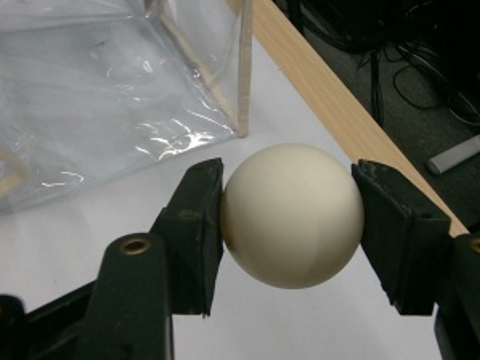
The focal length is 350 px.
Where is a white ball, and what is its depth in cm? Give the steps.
Location: (291, 201)
Endpoints: (222, 216), (363, 216)
Apparent size = 363 - 222 = 141 px
Actual size: about 3.5 cm
Depth = focal length * actual size / apparent size = 350 * 3.5 / 141 = 8.7 cm
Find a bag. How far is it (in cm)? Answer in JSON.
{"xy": [85, 76], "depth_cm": 35.1}
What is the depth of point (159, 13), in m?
0.424
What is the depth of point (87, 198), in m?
0.285
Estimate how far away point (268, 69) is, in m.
0.430
